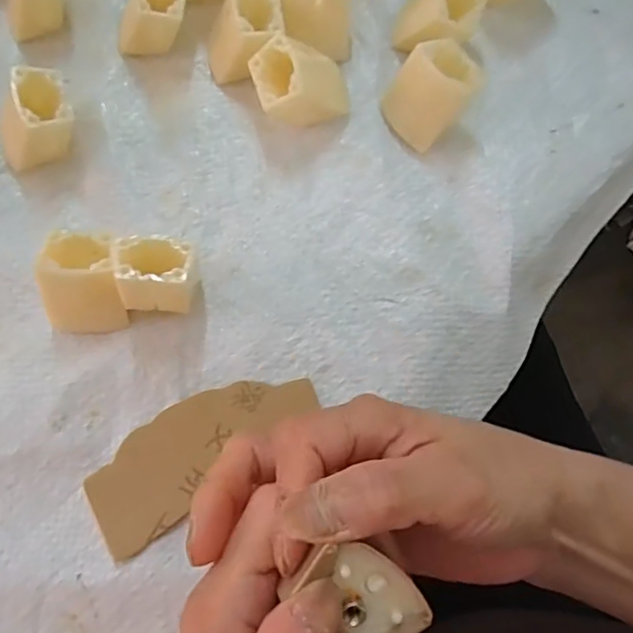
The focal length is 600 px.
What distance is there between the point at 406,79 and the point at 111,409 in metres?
0.22

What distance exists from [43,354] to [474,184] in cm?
23.4

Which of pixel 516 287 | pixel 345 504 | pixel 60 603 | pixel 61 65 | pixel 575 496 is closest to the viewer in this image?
pixel 345 504

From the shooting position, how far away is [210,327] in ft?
0.97

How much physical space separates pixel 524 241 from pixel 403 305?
0.07m

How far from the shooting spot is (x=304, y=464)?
0.19 m

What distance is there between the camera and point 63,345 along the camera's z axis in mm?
293

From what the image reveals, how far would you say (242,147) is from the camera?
0.32m

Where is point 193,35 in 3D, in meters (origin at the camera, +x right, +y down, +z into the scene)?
(-0.069, -0.159, 0.342)

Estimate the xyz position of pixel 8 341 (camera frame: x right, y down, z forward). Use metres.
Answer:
(-0.152, 0.013, 0.295)

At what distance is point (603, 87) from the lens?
0.33 meters

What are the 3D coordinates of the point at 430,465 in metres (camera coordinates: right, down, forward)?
(0.034, 0.044, 0.176)

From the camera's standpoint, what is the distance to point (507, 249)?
11.96 inches

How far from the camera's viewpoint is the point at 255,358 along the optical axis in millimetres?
292

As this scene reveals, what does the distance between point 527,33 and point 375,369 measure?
0.701ft

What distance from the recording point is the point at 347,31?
33.0 cm

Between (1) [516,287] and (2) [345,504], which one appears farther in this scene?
(1) [516,287]

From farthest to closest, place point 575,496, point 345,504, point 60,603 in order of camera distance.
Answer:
point 60,603, point 575,496, point 345,504

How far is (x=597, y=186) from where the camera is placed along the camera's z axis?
321 millimetres

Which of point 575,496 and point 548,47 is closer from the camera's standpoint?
point 575,496

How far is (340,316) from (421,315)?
40 mm

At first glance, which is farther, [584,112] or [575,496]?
[584,112]

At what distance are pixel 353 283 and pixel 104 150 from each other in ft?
0.50
